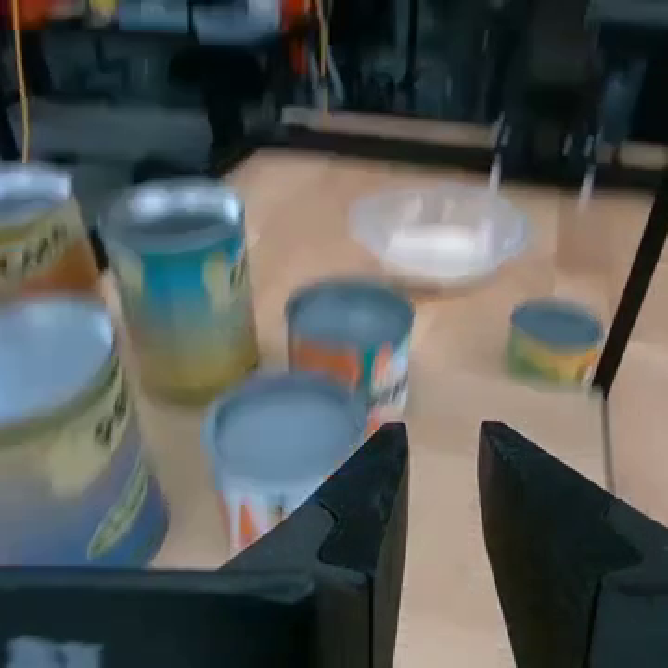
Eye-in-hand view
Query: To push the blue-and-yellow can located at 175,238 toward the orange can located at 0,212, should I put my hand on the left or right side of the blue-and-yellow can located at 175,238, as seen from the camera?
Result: Right.
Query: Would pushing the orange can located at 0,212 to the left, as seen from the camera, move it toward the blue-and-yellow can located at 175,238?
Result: No.
